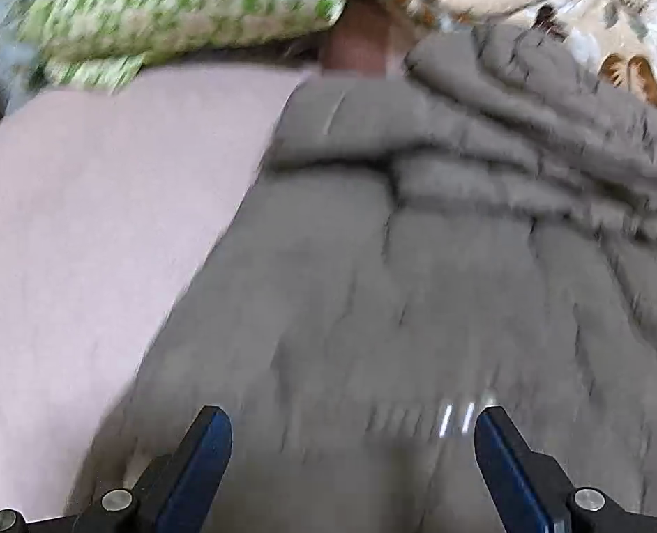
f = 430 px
Between pixel 599,173 and pixel 127,409, what's closest to the camera?
=> The nearer one is pixel 127,409.
Between pixel 306,184 and pixel 47,341, what's closest to the camera?
=> The nearer one is pixel 47,341.
Between pixel 328,276 and pixel 552,190, what's closest to the camera?
=> The nearer one is pixel 328,276.
Is the separation between pixel 88,145 and the camera under 7 inches?
=> Nope.
Tell me the distance between pixel 127,409 and pixel 599,173. No need to be exact.
=> They're about 13 inches apart.
